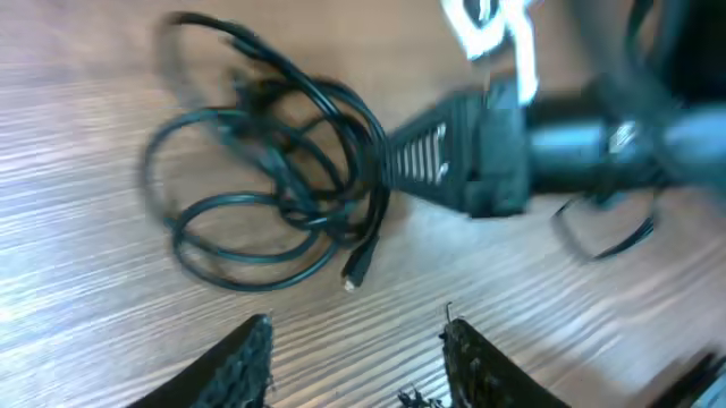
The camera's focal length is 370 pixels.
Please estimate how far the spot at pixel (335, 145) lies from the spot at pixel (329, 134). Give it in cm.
0.9 cm.
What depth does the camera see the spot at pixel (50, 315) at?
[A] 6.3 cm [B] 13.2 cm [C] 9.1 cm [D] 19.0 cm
[D]
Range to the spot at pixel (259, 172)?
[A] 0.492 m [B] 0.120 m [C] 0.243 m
[C]
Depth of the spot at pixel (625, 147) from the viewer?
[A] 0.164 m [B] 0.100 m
[A]
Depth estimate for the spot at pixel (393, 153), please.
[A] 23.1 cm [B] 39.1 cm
[A]
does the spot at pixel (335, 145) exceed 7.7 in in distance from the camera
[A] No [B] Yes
[B]
